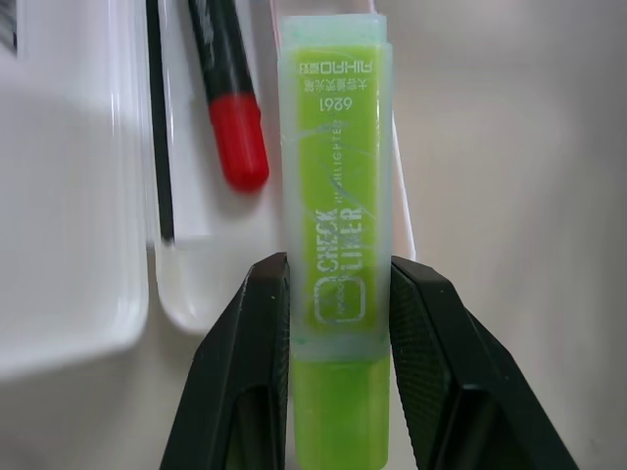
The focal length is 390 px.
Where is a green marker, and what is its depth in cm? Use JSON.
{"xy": [335, 245], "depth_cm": 8.8}
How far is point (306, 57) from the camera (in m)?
0.087
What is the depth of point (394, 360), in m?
0.092
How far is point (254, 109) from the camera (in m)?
0.140
